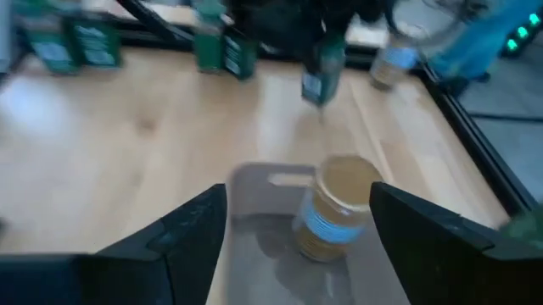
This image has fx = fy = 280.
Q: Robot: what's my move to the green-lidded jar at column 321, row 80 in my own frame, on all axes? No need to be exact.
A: right by 6 cm, up by 2 cm and forward by 29 cm
